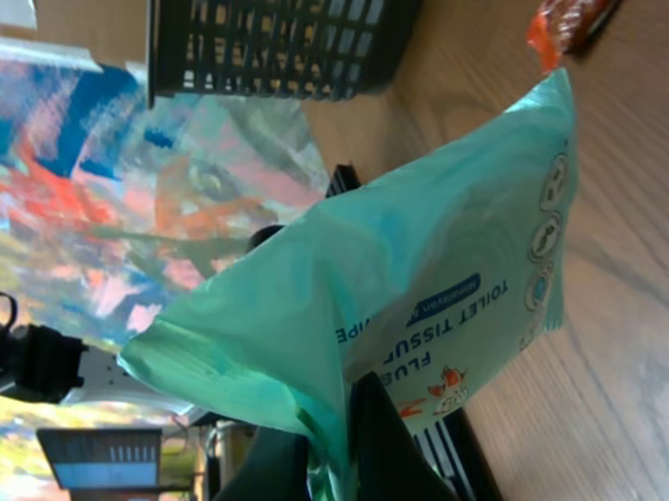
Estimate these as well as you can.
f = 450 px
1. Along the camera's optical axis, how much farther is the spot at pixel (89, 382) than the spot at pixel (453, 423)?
approximately 158mm
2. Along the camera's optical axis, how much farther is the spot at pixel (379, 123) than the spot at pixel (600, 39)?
approximately 291mm
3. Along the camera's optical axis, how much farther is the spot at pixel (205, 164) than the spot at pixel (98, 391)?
approximately 492mm
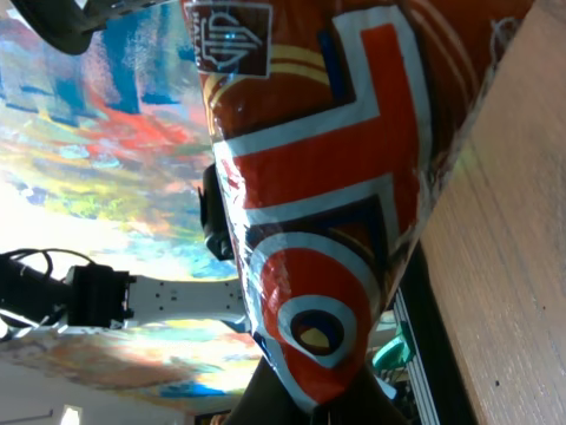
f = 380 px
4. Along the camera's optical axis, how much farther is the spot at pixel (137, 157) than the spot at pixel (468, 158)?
approximately 956mm
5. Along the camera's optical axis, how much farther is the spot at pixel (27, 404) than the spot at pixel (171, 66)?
approximately 1757mm
